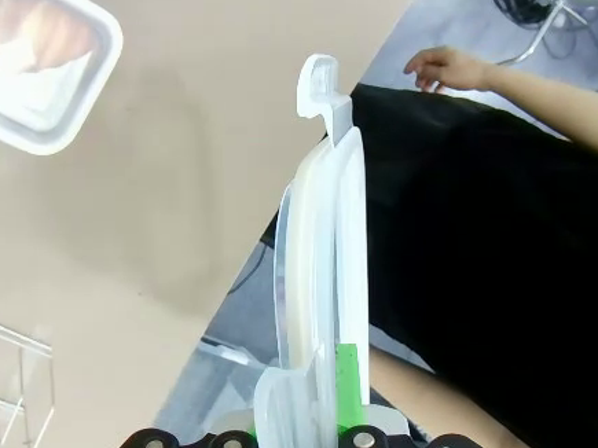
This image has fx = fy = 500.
deeper of pixel column 7, row 24 and pixel column 213, row 348: Pixel column 213, row 348.
pixel column 150, row 201 depth value: 0.502 m.
measured distance pixel column 189, row 57 to pixel column 7, row 24: 0.187 m.
estimated depth of pixel column 51, row 428: 0.507 m.
camera-to-pixel column 76, row 114 distance: 0.398 m.
